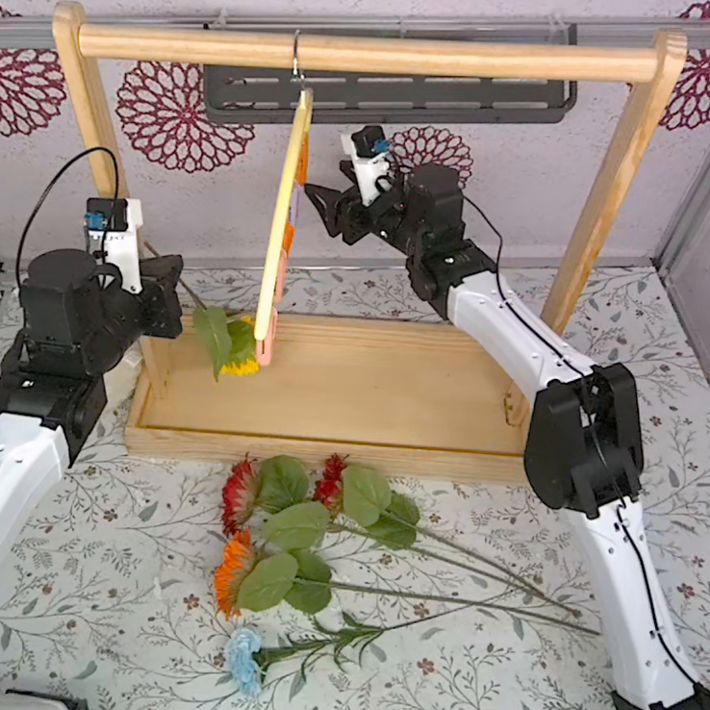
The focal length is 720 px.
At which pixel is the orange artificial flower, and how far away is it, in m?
(247, 578), 0.819 m
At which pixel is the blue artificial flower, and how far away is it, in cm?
(245, 657), 78.7 cm
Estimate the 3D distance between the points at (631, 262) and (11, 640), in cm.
113.2
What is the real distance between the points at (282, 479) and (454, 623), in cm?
27.2
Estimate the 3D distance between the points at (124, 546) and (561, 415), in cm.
57.1
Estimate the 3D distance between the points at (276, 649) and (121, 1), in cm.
82.8
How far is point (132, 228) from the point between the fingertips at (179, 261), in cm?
11.2
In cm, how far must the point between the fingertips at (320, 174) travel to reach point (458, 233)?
22.8
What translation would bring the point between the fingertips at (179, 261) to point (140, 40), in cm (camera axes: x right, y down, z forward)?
-0.8, -17.9, -16.2
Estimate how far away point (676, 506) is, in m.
0.956
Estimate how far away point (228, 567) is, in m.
0.825
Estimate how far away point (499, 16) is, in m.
0.949
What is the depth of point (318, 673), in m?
0.824
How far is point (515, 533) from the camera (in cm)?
93.1
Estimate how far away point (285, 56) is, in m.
0.623
